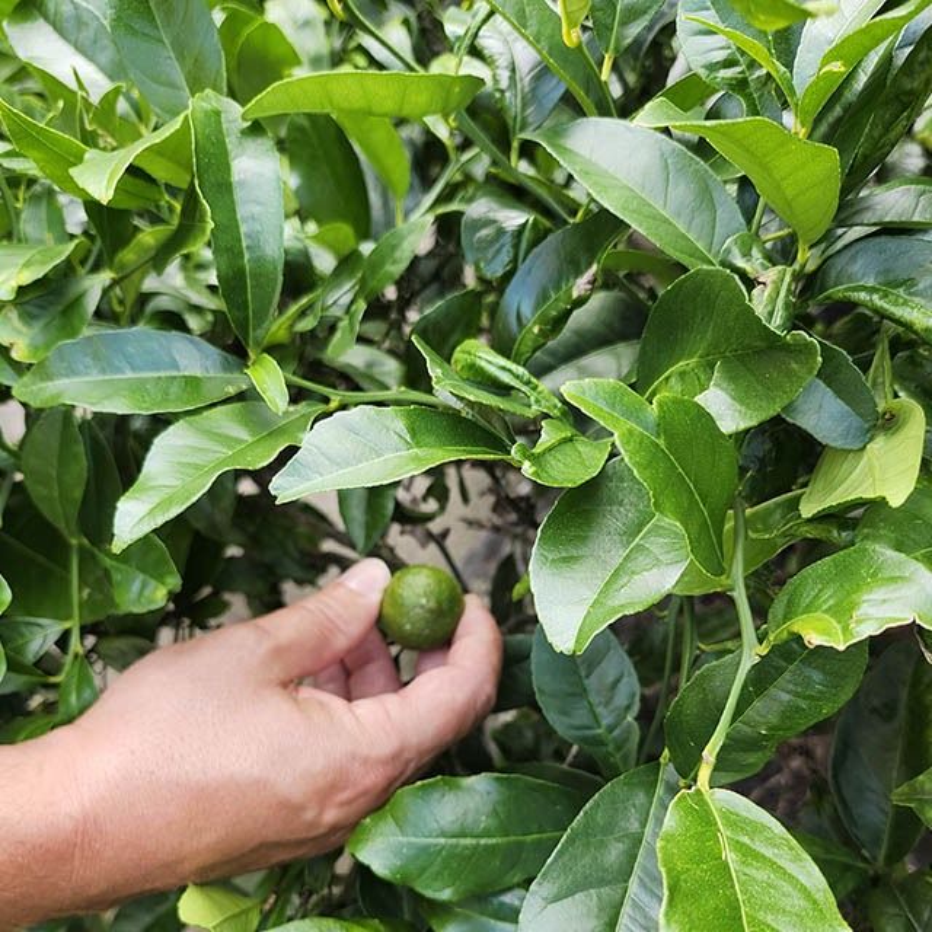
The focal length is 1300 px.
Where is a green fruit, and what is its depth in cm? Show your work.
Position in the image: (421, 607)
Endpoints: (401, 645), (441, 570)
Size in the image = √((441 - 401)² + (645 - 570)²) = 85 px
Physical size ≈ 3.4 cm
Depth = focal length · physical size / size in the image = 1300 · 3.4 / 85 = 52.0 cm
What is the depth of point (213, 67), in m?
0.440
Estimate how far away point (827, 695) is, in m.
0.387
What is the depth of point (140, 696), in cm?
48.2
